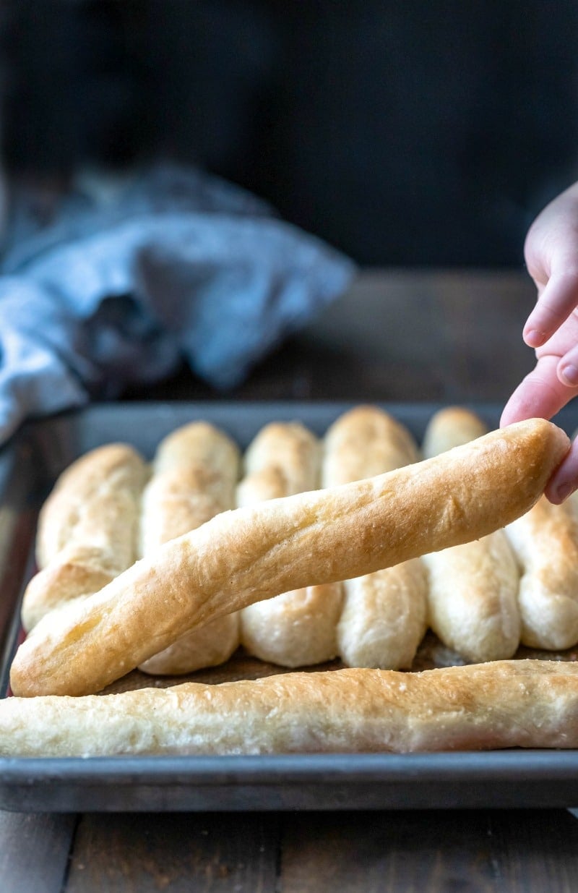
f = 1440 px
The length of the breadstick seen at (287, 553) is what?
Estimated 19.0 cm.
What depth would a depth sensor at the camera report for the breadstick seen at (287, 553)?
Roughly 45.0 cm.
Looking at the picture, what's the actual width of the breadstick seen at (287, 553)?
I'd say 2.7 cm.
